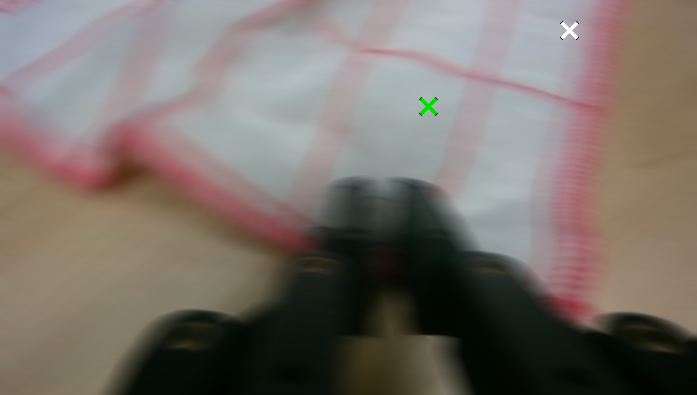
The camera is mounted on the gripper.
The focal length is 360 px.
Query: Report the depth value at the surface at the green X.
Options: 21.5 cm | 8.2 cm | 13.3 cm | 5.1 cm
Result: 13.3 cm
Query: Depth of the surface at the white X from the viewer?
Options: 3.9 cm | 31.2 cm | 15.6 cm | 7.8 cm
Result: 15.6 cm
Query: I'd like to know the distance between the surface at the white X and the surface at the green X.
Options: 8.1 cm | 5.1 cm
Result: 8.1 cm
